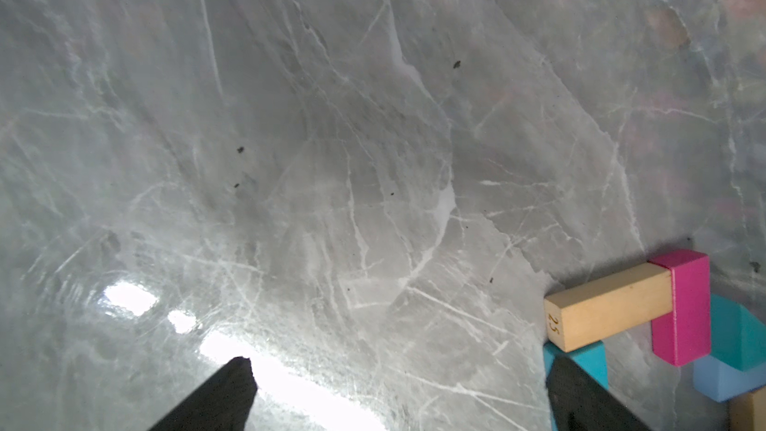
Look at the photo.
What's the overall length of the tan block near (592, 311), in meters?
0.078 m

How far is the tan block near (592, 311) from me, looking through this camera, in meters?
0.169 m

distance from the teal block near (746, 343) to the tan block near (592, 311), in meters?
0.098 m

